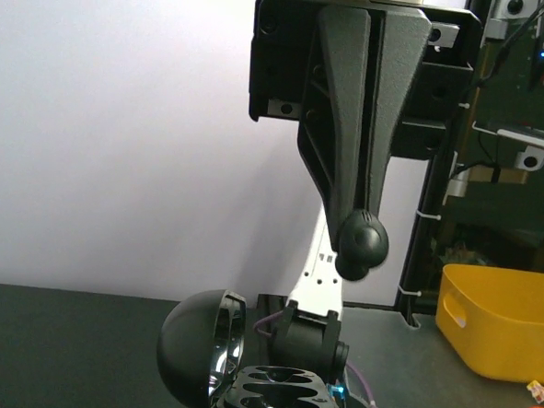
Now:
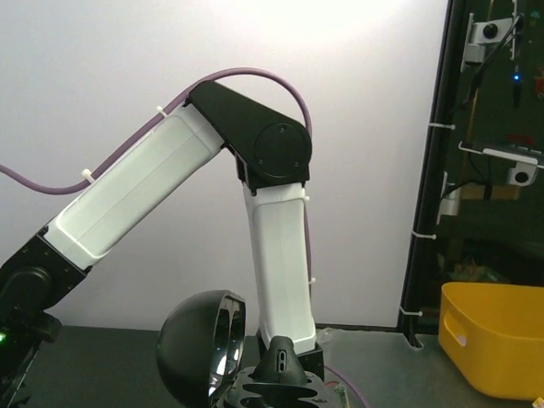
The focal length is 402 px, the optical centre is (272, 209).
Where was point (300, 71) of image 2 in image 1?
hidden
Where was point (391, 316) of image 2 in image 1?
[389, 295]
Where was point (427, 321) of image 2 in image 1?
[425, 302]
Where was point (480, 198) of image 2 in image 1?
[487, 181]
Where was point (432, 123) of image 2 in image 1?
hidden
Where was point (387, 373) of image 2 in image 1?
[385, 350]
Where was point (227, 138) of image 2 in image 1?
moved
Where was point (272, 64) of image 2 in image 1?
hidden
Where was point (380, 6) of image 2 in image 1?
out of view
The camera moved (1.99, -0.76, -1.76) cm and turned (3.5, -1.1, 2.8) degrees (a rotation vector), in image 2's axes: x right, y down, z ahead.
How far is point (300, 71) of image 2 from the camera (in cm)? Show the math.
In image 1: hidden, so can't triangulate
Depth by eye ≈ 69.3 cm
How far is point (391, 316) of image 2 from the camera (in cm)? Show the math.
In image 1: (389, 295)
Lens distortion: small
Without the rotation = (389, 295) rotated by (-3.5, 1.1, -2.8) degrees = (404, 315)
Shift in x = 404 - 391 = 13 px
Pixels from centre = 404 - 272 = 132 px
Depth = (focal length * move right - pixels from centre * move ahead) / shift = (402 * 1.99 - 132 * (-1.76)) / 13 = (799.98 - (-232.32)) / 13 = 1032.3 / 13 = 79.4 cm
